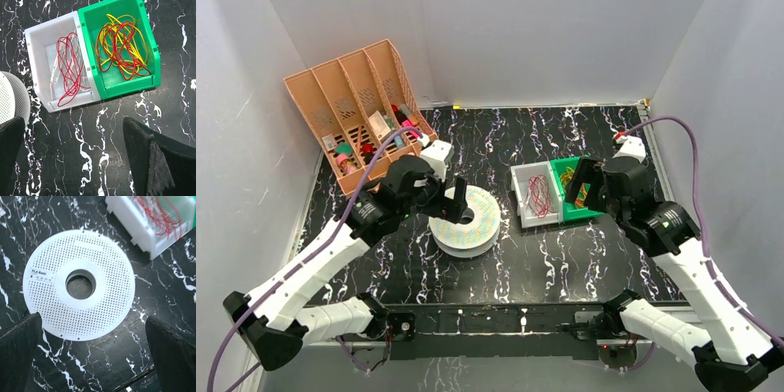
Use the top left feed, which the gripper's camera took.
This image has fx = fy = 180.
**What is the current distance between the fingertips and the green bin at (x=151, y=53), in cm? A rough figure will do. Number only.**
24

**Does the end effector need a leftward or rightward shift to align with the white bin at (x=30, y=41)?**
left

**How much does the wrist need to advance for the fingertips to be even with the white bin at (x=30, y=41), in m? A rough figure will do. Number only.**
0.25

